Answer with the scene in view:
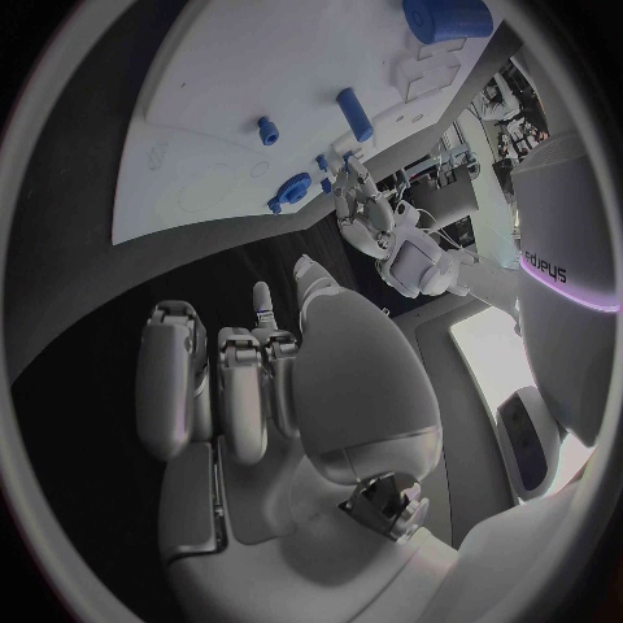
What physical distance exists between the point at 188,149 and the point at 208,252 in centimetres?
24.1

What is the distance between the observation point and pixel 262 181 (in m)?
0.198

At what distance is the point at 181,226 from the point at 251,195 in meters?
0.098

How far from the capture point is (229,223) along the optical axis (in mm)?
262

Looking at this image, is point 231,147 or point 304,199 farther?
point 304,199

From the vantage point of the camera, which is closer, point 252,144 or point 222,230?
point 252,144

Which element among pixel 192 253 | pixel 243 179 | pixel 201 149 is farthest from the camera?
pixel 192 253

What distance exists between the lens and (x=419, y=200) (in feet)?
4.358

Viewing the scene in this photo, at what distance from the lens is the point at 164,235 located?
0.158 meters

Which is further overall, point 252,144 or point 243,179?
point 243,179

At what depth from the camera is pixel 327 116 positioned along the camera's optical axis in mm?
126

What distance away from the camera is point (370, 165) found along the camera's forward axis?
14.89 inches

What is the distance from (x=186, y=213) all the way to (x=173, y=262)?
0.118 m

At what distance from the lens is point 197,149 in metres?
0.093

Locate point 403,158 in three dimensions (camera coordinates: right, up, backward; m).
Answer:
(0.310, 0.392, -0.435)

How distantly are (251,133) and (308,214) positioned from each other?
1.594 feet

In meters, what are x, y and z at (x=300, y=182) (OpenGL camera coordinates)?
(-0.010, 0.159, -0.245)

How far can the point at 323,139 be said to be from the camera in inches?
7.02

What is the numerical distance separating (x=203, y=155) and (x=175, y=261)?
189 millimetres

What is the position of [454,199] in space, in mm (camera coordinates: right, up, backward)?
(1248, 753, -1049)

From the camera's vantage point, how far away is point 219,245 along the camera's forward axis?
31.9 cm

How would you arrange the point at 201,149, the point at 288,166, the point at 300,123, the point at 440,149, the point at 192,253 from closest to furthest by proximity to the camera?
the point at 201,149, the point at 300,123, the point at 288,166, the point at 192,253, the point at 440,149
